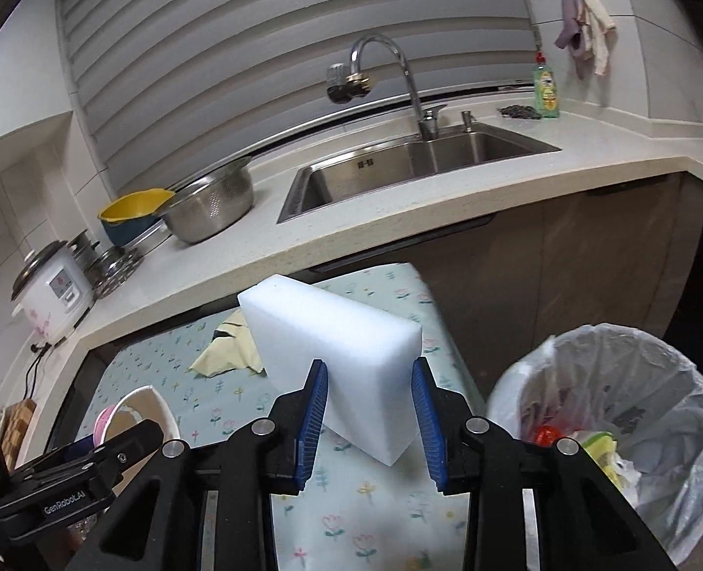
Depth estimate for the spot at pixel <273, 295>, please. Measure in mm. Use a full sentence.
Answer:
Relative to the camera, the spot at pixel <273, 295> sits at a depth of 151mm.
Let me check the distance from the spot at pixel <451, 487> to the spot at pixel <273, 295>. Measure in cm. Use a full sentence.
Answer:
Measured in 3D, the distance from the spot at pixel <451, 487> to the spot at pixel <273, 295> is 11.9cm.
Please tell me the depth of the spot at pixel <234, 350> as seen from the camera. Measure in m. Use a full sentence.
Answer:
From the lens, the spot at pixel <234, 350> is about 0.362m away.
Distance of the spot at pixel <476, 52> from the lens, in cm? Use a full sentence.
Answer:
Looking through the camera, the spot at pixel <476, 52> is about 74.5cm away.
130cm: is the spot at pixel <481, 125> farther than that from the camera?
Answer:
no
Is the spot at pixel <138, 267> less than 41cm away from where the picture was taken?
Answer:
no
